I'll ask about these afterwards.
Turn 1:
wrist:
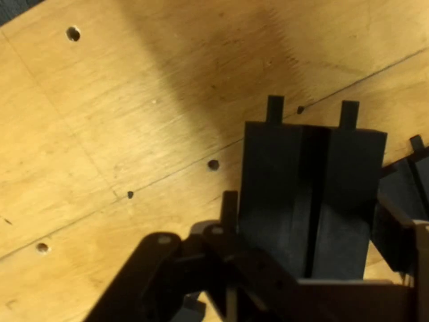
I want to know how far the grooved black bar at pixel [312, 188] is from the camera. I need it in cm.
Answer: 16.0 cm
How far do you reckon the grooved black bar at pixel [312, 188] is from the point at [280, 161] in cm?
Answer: 2.5 cm
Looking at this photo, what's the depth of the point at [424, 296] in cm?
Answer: 7.6 cm
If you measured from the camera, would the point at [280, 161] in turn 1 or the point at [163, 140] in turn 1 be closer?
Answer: the point at [280, 161] in turn 1
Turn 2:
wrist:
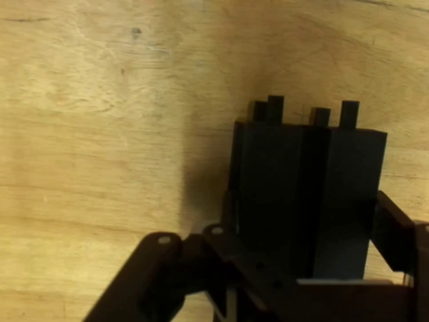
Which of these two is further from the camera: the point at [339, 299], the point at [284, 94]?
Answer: the point at [284, 94]
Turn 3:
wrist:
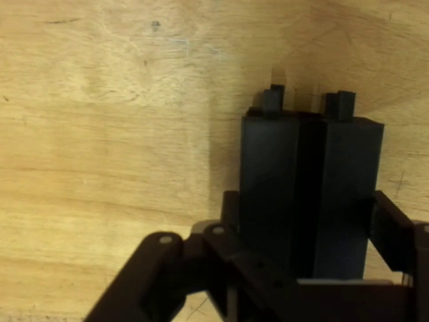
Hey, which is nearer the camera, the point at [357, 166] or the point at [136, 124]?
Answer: the point at [357, 166]
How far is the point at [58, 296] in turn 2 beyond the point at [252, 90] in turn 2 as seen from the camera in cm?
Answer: 3.3 cm
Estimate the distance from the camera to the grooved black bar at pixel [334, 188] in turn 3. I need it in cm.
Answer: 14.9 cm
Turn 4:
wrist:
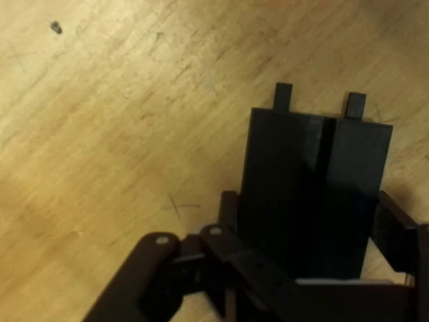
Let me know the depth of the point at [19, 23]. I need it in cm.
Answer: 16.0 cm
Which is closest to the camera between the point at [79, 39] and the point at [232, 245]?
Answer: the point at [232, 245]
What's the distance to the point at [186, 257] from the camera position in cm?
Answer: 11.4 cm
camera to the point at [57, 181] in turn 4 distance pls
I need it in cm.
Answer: 17.2 cm
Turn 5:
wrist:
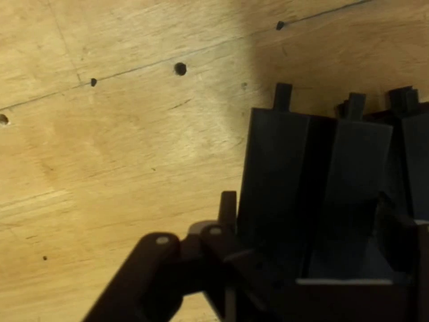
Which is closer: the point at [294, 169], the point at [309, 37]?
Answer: the point at [294, 169]
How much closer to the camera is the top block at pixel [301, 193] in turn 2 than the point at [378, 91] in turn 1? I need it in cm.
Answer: 7.2 cm
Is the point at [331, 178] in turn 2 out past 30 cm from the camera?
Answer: nope
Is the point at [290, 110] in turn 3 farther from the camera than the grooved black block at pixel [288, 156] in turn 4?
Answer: yep
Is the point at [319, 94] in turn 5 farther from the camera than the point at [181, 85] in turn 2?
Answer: yep
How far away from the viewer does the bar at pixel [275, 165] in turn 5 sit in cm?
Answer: 14.9 cm
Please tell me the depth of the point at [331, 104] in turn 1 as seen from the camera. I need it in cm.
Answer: 23.7 cm
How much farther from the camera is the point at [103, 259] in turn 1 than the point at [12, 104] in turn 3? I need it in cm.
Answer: 8.0 cm
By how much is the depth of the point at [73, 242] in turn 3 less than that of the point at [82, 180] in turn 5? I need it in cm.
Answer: 6.3 cm
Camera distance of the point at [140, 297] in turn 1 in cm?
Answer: 8.9 cm
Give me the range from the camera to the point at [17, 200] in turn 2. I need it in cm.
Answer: 19.6 cm
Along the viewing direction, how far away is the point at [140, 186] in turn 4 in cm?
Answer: 17.0 cm
